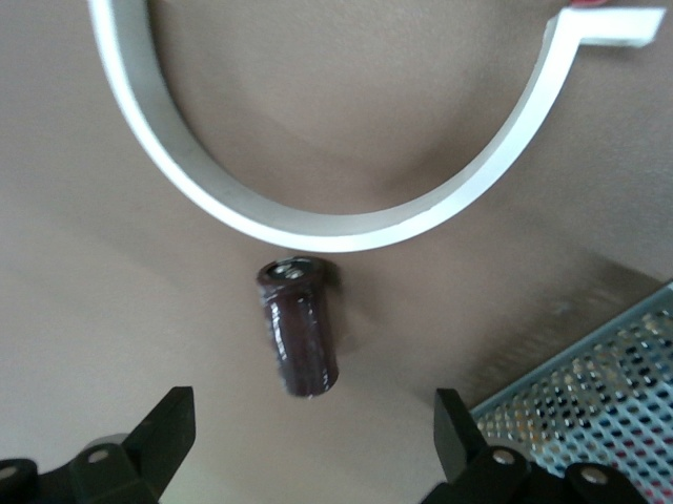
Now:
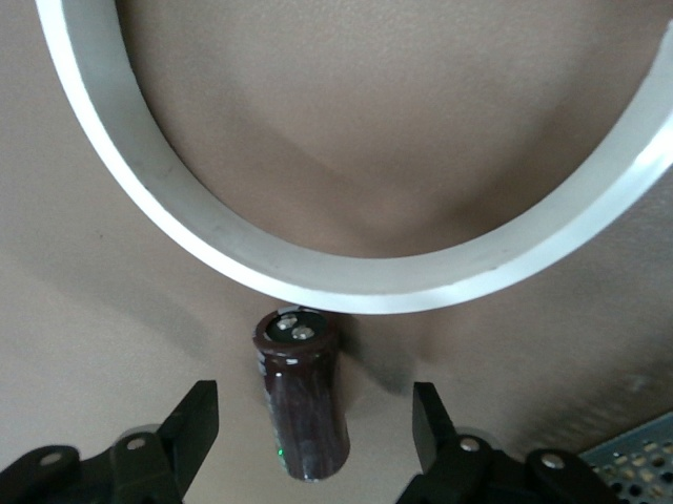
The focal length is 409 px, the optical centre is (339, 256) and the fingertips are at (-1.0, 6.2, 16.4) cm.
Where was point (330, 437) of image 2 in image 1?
[320, 360]
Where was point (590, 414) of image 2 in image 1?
[530, 339]
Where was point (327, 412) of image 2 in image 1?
[316, 338]
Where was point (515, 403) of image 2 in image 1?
[471, 333]
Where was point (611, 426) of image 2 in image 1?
[547, 349]
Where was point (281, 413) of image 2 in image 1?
[279, 339]
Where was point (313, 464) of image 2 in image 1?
[307, 382]
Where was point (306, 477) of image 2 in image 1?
[301, 393]
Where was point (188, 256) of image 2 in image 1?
[206, 216]
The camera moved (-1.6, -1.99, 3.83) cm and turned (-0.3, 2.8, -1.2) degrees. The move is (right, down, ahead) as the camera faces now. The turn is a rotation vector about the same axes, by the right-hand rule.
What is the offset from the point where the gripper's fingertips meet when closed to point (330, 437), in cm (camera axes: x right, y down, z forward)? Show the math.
Match in image 1: (320, 360)
Lens distortion: small
Corrected for the turn = (320, 360) rotated by (0.3, -2.8, 1.2) degrees = (298, 357)
Disparity in y = 357 - 437 = -80 px
Pixels from centre = 357 - 256 = 101 px
Depth = (focal length · move down - pixels from centre · move ahead) / disparity = (409 · (-1.99) - 101 · 3.83) / (-80) = (-813.91 - 386.83) / (-80) = -1200.74 / (-80) = 15.0 cm
Right of the camera = (x - centre x) · depth / focal length = (330 - 339) · 15.0 / 409 = -0.3 cm
Down from the camera = (y - centre y) · depth / focal length = (437 - 256) · 15.0 / 409 = 6.6 cm
From the fingertips = (right, down, depth) - fingertips = (-0.3, 6.6, 15.0) - (-1.0, 6.2, 16.4) = (0.7, 0.4, -1.4) cm
Between the fingers? yes
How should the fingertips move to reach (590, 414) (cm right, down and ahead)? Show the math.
Match in image 1: (530, 339)
Lens distortion: small
Corrected for the turn = (530, 339) rotated by (0.3, -2.8, 1.2) degrees = (504, 339)
Disparity in x = 504 - 590 = -86 px
Pixels from centre = 504 - 339 = 165 px
Depth = (focal length · move right - pixels from centre · move ahead) / disparity = (409 · (-1.6) - 165 · 3.83) / (-86) = (-654.4 - 631.95) / (-86) = -1286.35 / (-86) = 15.0 cm
Right of the camera = (x - centre x) · depth / focal length = (590 - 339) · 15.0 / 409 = 9.2 cm
Down from the camera = (y - centre y) · depth / focal length = (414 - 256) · 15.0 / 409 = 5.8 cm
From the fingertips = (right, down, depth) - fingertips = (9.2, 5.8, 15.0) - (-1.0, 6.2, 16.4) = (10.2, -0.4, -1.4) cm
Between the fingers? no
